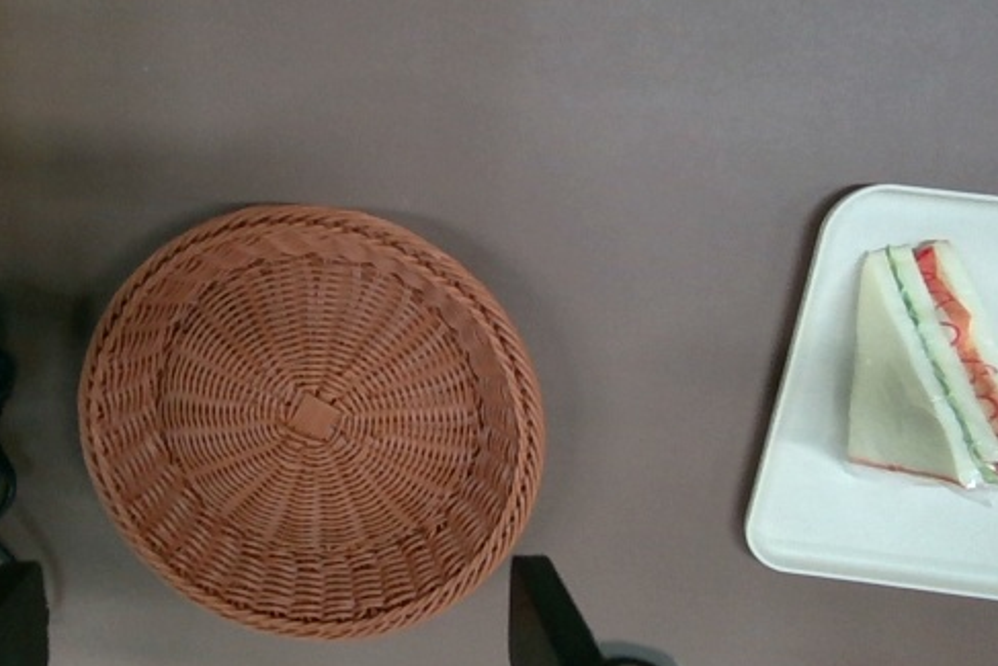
Which half of a mirrored copy of this photo contains the sandwich, left or right?
(A) left (B) right

(A)

With the camera turning rightward, would whatever is at the centre of the current view leave the shot later or earlier than the sandwich?
(A) earlier (B) later

(A)

